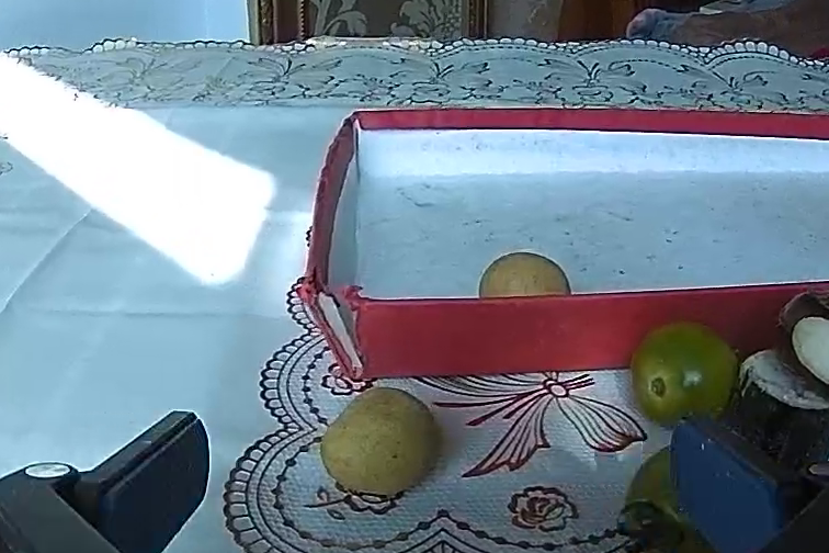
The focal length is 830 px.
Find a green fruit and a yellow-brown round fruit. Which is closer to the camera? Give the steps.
Green fruit: pixel (680, 370), depth ≈ 23.1 cm
Yellow-brown round fruit: pixel (381, 441), depth ≈ 20.4 cm
Depths: 20.4 < 23.1
Closer to the camera: yellow-brown round fruit
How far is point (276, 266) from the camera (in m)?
0.332
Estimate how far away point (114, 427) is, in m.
0.230
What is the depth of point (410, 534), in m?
0.200
